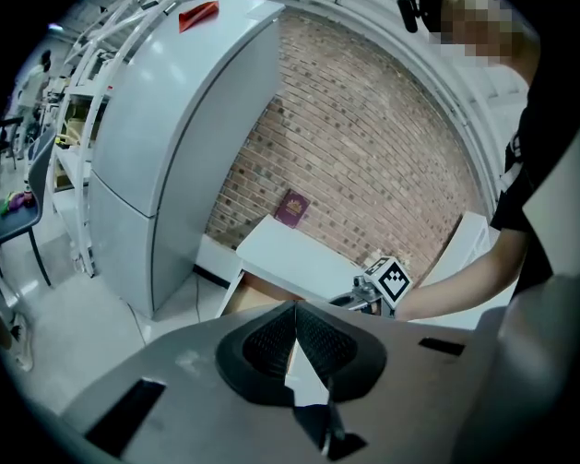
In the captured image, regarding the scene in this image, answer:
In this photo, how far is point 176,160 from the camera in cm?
34.8

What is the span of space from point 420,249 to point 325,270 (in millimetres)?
1224

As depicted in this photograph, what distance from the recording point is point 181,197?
0.476m

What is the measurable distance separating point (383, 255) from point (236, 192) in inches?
49.49

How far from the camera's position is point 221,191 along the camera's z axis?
88.9 cm

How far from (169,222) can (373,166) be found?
1233 millimetres

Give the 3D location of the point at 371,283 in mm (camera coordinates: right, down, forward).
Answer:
(154, 99, 234)

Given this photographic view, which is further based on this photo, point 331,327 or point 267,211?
point 267,211

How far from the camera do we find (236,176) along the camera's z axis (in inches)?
33.94

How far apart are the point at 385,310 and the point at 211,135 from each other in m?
0.728

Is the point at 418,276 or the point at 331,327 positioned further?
the point at 418,276

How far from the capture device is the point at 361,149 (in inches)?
32.19

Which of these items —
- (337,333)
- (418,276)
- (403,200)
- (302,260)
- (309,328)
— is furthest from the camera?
(418,276)

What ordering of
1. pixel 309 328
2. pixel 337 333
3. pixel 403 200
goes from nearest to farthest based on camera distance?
pixel 337 333 → pixel 309 328 → pixel 403 200

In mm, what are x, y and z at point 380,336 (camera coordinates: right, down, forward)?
(40, 47, 47)

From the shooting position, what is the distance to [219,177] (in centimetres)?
72.4

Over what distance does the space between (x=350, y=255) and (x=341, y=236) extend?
0.191 metres

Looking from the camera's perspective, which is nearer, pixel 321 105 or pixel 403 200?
pixel 321 105

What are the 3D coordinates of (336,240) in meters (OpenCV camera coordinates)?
(0.348, 0.063, 1.023)

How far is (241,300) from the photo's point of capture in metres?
0.518

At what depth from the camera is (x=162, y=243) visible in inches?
18.72

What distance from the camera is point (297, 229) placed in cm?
98.8

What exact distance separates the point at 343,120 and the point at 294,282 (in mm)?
1026
